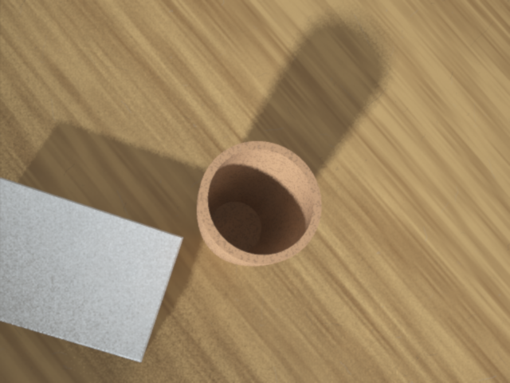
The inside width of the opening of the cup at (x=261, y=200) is 0.045 m.
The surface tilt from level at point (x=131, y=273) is 0 degrees.
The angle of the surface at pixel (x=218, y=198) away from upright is 11 degrees.
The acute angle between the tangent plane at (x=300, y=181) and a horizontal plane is 87 degrees.
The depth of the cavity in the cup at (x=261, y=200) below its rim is 0.064 m.
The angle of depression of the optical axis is 72 degrees.
